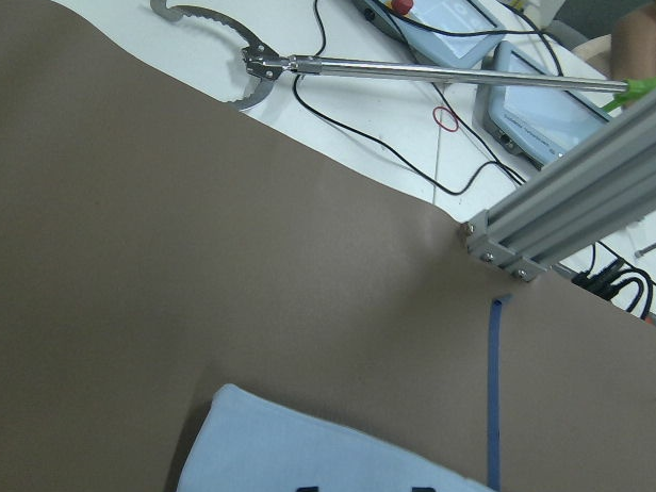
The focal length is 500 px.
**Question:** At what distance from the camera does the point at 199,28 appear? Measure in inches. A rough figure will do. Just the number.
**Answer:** 21

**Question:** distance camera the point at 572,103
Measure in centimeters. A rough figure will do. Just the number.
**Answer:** 81

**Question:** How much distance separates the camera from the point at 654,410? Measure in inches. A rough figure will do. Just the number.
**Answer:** 16

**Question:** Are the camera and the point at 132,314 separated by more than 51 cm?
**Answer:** no

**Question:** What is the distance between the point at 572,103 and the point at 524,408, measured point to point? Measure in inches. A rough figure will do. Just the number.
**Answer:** 25

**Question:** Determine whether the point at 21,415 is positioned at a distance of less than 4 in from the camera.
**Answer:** no

